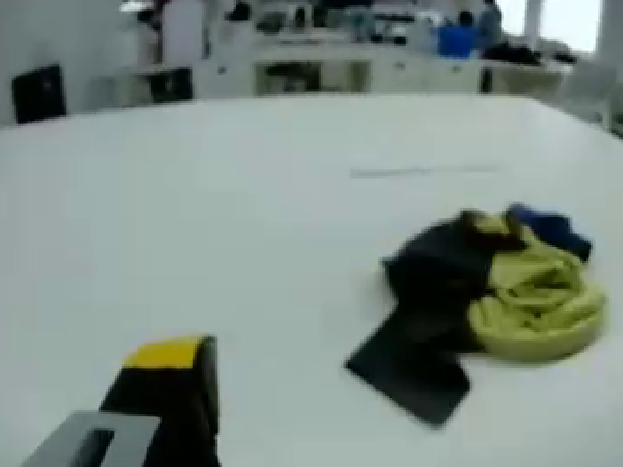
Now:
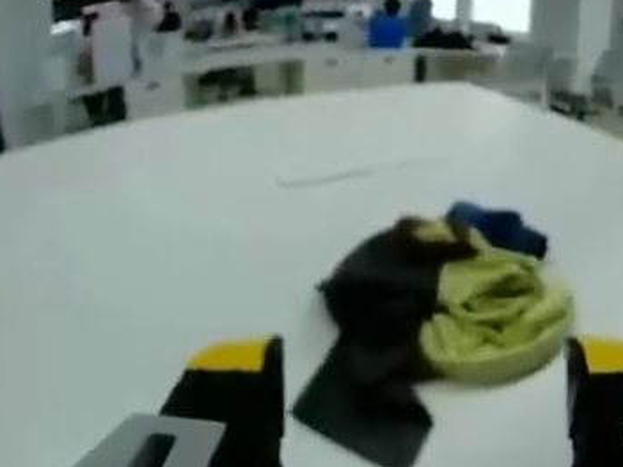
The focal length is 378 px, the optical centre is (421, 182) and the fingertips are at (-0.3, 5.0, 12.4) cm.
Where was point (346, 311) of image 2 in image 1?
[404, 286]
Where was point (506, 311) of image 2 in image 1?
[547, 301]
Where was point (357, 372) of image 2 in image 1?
[411, 336]
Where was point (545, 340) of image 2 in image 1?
[580, 329]
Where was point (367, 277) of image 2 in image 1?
[431, 256]
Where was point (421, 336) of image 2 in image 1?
[469, 313]
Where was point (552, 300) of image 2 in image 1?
[589, 297]
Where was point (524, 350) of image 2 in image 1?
[559, 336]
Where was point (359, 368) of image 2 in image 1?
[413, 333]
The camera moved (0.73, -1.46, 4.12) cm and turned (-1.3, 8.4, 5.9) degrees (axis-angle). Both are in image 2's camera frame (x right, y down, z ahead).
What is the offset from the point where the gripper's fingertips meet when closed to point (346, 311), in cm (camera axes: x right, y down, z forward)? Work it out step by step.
In image 1: (404, 286)
Lens distortion: too large to triangulate
Depth ≈ 27.5 cm
Right of the camera ≈ -5.7 cm
Down from the camera ≈ 10.0 cm
Offset = (right, down, depth) - fingertips = (-5.7, 10.0, 27.5) - (-0.3, 5.0, 12.4) = (-5.4, 5.0, 15.1) cm
Would the fingertips close on that exact spot? no
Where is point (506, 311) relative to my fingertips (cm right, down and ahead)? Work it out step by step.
In image 1: (547, 301)
Lens distortion: large, but it mostly cancels out here
With the camera's turn undone = (547, 301) rotated by (1.3, -8.4, -5.9) degrees = (498, 277)
Shift in y = 277 - 311 = -34 px
Pixels from centre = 277 - 182 = 95 px
Depth = (focal length · move down - pixels from centre · move ahead) / shift = (378 · (-1.46) - 95 · 4.12) / (-34) = (-551.88 - 391.4) / (-34) = -943.28 / (-34) = 27.7 cm
Right of the camera ≈ 6.7 cm
Down from the camera ≈ 10.1 cm
Offset = (right, down, depth) - fingertips = (6.7, 10.1, 27.7) - (-0.3, 5.0, 12.4) = (7.0, 5.1, 15.3) cm
Would the fingertips close on that exact spot? no
